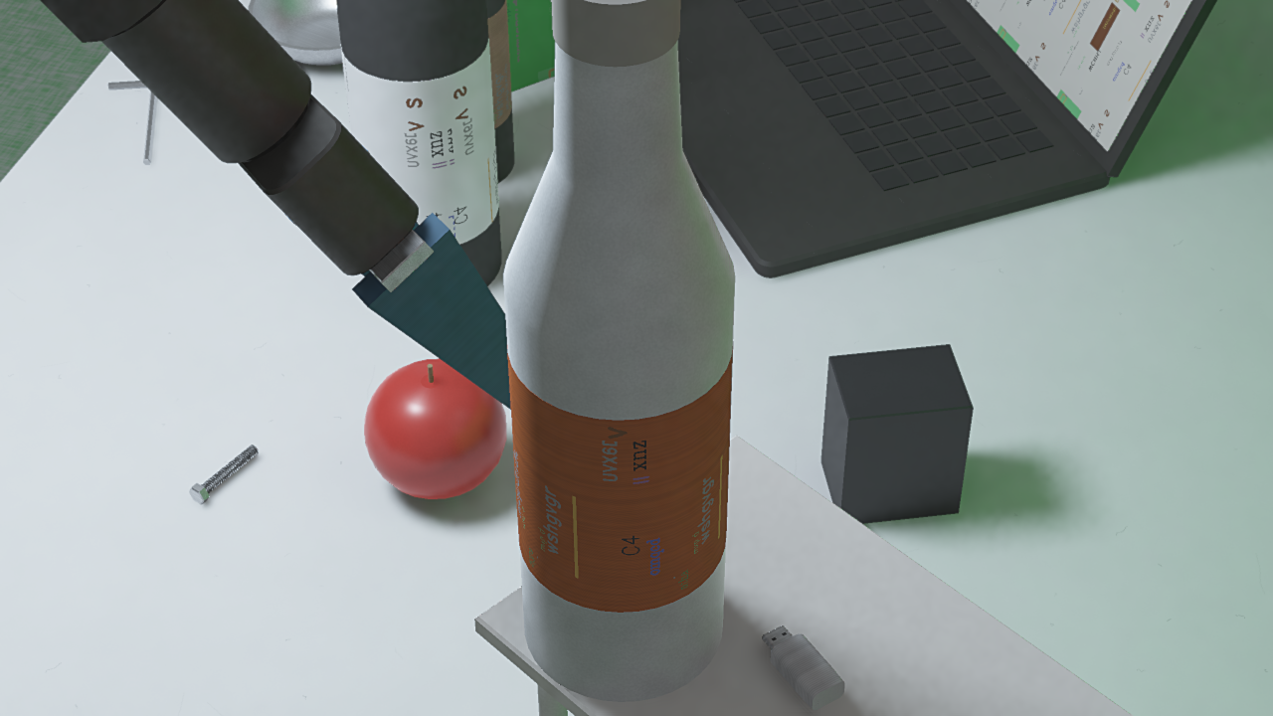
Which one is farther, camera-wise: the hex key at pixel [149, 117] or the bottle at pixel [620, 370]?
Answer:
The hex key.
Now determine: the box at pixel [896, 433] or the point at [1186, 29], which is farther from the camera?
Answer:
The point at [1186, 29].
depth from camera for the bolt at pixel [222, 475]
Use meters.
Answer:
Roughly 1.09 m.
